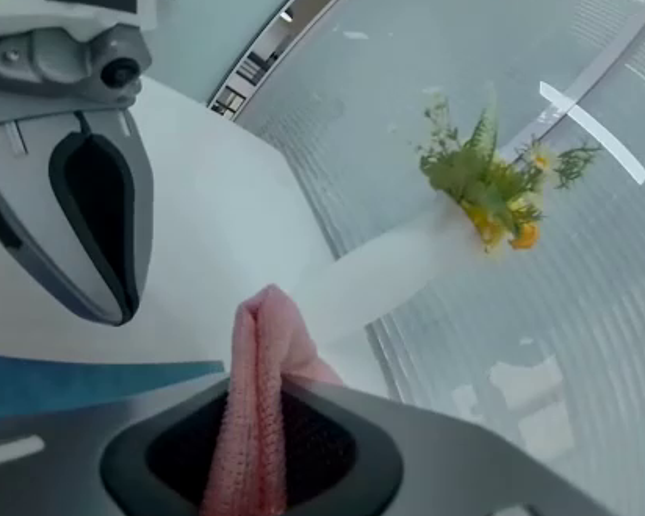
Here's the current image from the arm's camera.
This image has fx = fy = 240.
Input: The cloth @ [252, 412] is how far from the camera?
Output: 3.2 in
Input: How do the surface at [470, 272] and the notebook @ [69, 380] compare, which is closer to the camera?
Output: The notebook @ [69, 380]
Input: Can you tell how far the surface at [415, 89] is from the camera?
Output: 22.0 in
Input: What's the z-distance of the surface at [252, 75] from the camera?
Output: 67.3 in
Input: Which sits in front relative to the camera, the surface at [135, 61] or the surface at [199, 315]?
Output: The surface at [135, 61]
